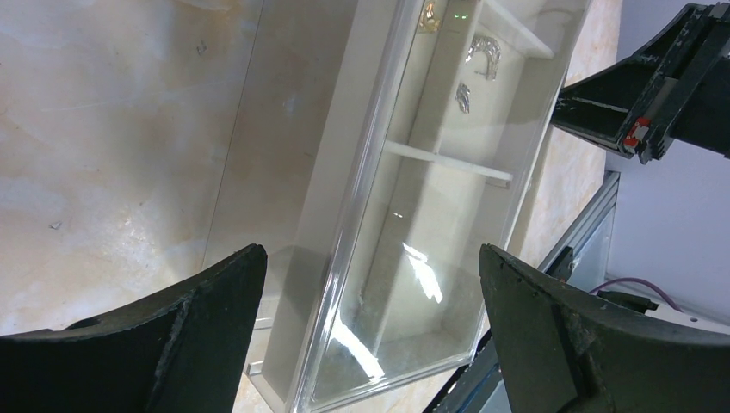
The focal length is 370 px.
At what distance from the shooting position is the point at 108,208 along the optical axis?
0.552 feet

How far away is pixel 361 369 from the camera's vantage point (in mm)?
172

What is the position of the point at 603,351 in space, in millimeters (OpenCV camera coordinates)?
(44, 27, 69)

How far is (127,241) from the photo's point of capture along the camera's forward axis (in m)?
0.177

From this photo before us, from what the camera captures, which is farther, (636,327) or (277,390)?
(277,390)

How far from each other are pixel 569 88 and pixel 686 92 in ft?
0.259

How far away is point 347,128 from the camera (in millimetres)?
123

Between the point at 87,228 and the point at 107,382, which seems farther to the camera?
the point at 87,228

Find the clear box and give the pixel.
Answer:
(359, 176)

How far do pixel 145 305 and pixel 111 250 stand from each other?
111 mm

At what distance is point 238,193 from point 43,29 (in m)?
0.103

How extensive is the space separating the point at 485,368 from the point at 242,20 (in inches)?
20.44

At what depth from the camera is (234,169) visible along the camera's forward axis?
0.665 ft

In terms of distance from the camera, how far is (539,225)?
0.516 meters

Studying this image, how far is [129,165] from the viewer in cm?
16.9

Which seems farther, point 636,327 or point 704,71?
point 704,71

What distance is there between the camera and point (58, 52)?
143 millimetres

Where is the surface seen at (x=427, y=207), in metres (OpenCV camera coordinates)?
(0.030, 0.001, 0.197)
